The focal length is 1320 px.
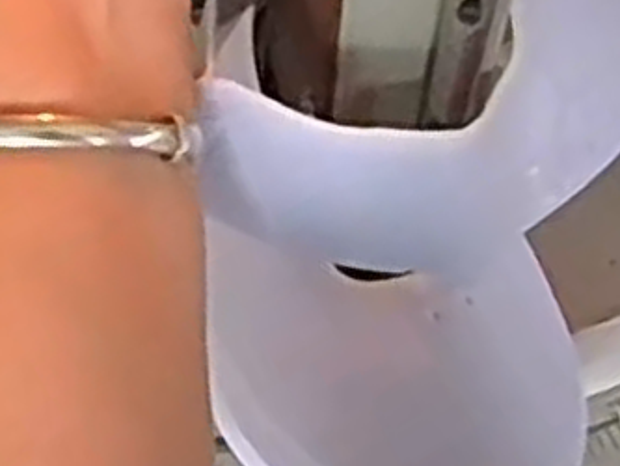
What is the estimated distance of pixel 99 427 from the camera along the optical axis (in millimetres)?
252

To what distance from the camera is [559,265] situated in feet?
1.560

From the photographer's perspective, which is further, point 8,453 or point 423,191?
point 423,191

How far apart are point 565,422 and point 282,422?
0.311 feet

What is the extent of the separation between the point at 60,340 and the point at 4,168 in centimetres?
3.4

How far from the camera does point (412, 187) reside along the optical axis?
0.326 m

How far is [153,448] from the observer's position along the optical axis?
258mm

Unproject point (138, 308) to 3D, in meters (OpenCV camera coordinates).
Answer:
(-0.033, 0.014, 0.257)

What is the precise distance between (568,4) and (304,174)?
10.6 cm

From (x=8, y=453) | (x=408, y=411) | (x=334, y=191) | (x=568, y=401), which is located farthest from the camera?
(x=568, y=401)

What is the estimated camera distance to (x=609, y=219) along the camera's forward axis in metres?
0.486

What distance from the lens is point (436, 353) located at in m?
0.382

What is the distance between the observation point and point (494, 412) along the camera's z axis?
393 millimetres

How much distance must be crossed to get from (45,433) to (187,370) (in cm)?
3.2

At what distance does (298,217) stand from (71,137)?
3.32 inches

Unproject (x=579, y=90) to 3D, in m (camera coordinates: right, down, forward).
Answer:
(0.077, -0.041, 0.373)

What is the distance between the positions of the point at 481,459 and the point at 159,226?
169 millimetres

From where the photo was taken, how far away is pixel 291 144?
0.307 m

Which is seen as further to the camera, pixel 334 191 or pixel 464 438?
pixel 464 438

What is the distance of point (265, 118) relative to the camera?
30.0 centimetres

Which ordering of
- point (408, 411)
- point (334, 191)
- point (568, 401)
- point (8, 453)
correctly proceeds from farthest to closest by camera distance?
point (568, 401) > point (408, 411) > point (334, 191) > point (8, 453)

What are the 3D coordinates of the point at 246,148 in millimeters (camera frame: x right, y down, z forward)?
(-15, -20, 307)
